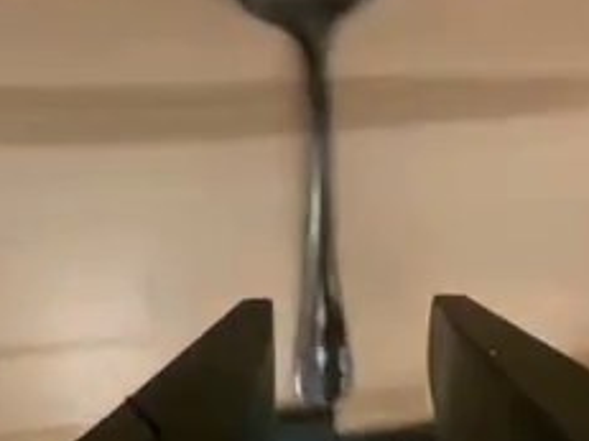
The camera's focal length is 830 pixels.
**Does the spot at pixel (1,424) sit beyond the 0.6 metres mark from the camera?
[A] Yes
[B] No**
B

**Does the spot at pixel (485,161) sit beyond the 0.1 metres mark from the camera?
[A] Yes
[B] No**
A

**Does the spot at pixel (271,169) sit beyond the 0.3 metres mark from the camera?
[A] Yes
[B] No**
B

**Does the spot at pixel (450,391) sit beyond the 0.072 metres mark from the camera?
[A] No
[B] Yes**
B

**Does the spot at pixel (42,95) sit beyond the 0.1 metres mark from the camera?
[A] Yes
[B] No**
A

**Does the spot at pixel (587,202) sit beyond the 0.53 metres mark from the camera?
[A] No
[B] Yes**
A

